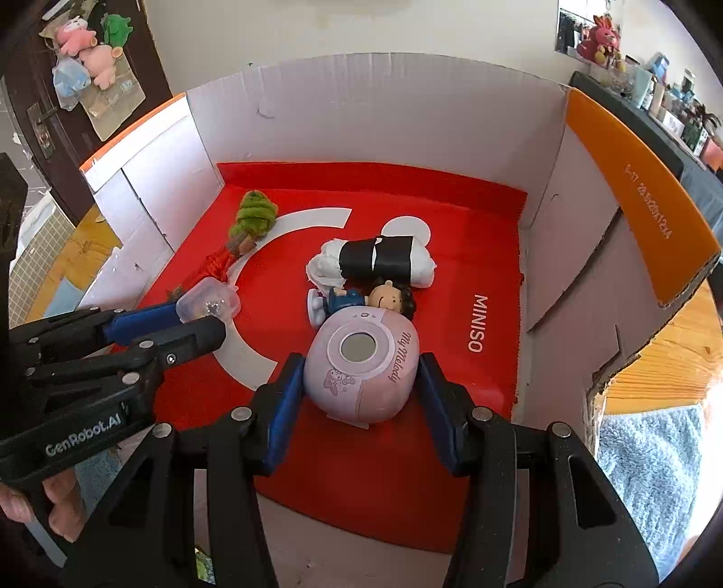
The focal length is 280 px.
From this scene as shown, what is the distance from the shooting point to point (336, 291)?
13.8cm

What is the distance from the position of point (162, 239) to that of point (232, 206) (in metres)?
0.069

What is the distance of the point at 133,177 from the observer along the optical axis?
0.472 feet

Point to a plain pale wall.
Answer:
[361,27]

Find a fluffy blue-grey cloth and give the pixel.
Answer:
[646, 457]

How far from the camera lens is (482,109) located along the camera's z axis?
0.124 metres

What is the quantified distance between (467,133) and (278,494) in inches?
8.54

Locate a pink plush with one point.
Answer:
(91, 54)

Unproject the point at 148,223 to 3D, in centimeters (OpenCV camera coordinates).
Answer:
(-16.7, -5.3, 17.1)

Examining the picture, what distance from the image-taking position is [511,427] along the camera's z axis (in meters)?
0.064

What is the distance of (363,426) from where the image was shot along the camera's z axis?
0.115 m

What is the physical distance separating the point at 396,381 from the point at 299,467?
62 mm

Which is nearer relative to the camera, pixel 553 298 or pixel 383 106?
pixel 553 298

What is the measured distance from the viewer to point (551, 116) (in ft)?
0.348

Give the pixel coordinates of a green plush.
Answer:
(116, 28)

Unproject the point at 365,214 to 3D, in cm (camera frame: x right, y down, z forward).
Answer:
(0.4, -5.4, 19.2)

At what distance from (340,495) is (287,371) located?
0.200 ft

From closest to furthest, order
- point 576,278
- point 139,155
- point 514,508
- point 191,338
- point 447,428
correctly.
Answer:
point 514,508
point 447,428
point 576,278
point 191,338
point 139,155

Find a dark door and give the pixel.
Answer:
(66, 116)

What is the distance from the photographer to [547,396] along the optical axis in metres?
0.096

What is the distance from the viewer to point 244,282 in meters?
0.172

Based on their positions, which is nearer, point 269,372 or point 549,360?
point 549,360
